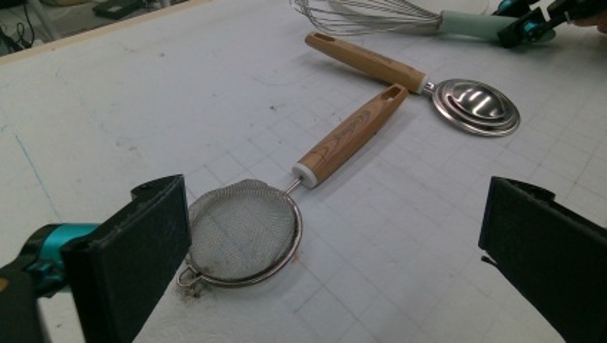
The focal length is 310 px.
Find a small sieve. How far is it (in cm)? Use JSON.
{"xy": [245, 216], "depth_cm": 19.2}
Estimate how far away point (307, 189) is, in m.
0.210
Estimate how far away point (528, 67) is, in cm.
31.5
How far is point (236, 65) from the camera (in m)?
0.315
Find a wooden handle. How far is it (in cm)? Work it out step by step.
Position in the image: (387, 69)
Edges: (307, 38), (424, 85)
Size in the image = √((424 − 307)² + (85 − 38)²) = 126 px
True size ≈ 12.2 cm
Depth = focal length × true size ÷ size in the image = 310 × 12.2 ÷ 126 = 30.0 cm
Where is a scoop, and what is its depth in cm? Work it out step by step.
Position in the image: (473, 105)
Edges: (337, 38), (515, 127)
Size in the image = √((515 − 337)² + (127 − 38)²) = 199 px
True size ≈ 17.6 cm
Depth = focal length × true size ÷ size in the image = 310 × 17.6 ÷ 199 = 27.4 cm
